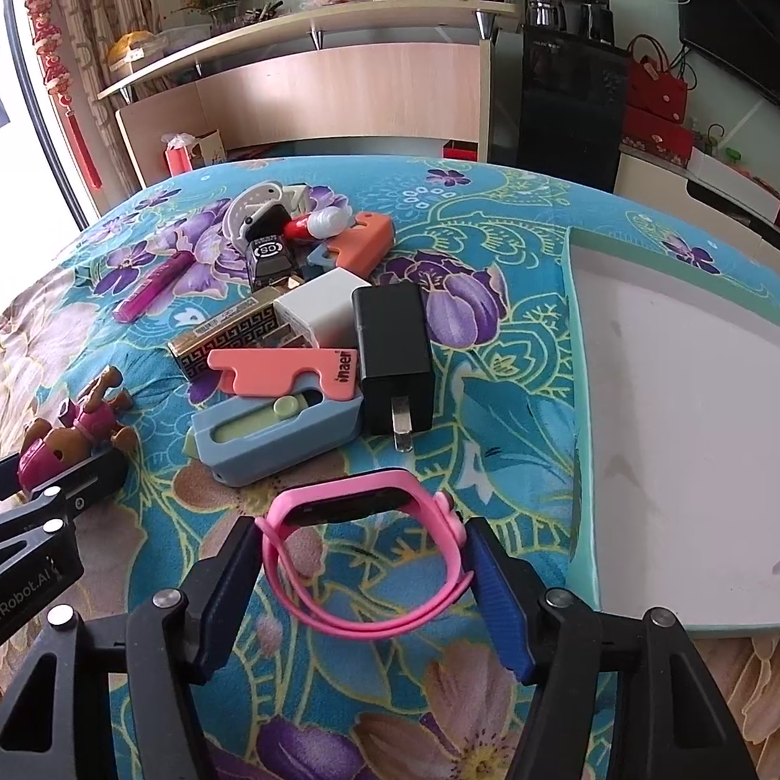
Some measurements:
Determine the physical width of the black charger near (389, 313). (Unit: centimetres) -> about 2.5 cm
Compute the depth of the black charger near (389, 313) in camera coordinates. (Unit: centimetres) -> about 14.3 cm
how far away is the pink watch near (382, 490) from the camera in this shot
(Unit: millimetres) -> about 109 mm
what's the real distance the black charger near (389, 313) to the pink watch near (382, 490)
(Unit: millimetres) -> about 71 mm
